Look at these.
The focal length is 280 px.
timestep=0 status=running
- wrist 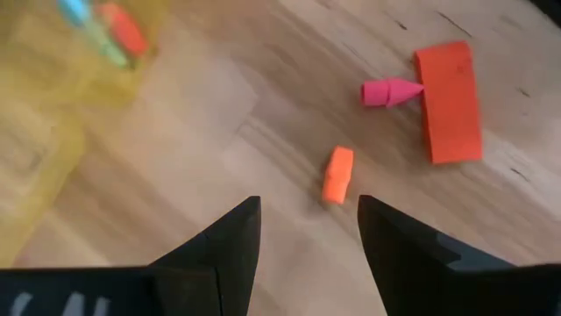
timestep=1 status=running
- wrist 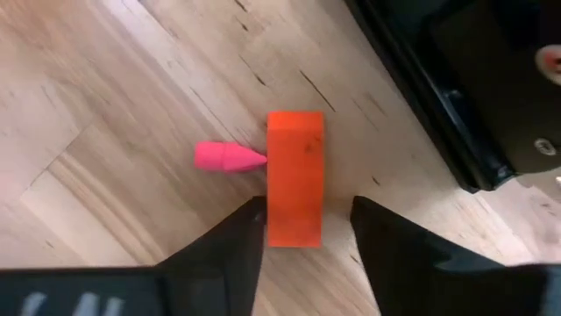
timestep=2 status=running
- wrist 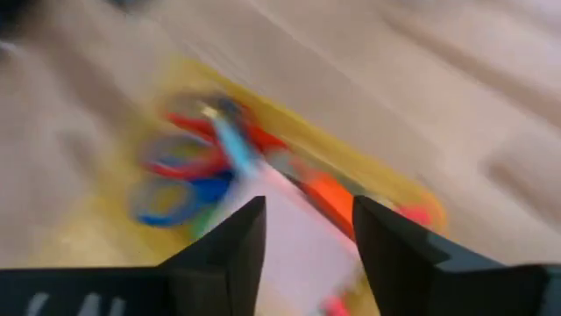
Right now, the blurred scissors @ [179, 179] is 11.8 centimeters from the gripper tips.
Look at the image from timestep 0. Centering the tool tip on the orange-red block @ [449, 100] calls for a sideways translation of 6.0 centimeters to the right.
